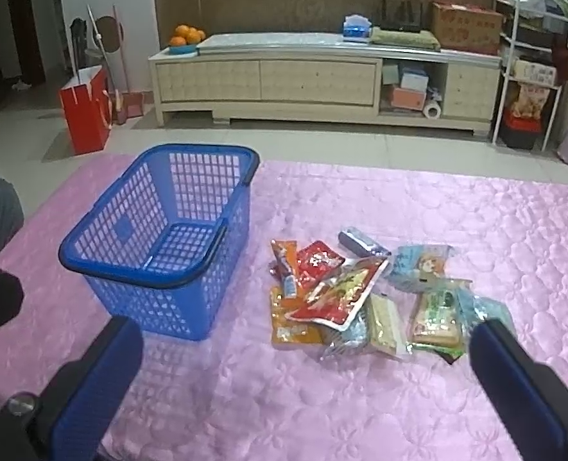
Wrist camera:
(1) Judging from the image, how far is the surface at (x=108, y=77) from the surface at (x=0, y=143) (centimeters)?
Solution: 88.5 cm
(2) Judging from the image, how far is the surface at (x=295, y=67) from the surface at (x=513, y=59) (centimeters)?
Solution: 102.9 cm
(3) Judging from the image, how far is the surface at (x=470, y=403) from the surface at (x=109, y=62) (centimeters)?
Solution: 244.3 cm
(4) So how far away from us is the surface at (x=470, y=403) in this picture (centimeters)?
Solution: 35.1 cm
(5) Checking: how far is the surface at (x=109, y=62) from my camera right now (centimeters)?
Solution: 206.7 cm
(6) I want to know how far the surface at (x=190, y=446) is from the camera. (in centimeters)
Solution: 33.7 cm
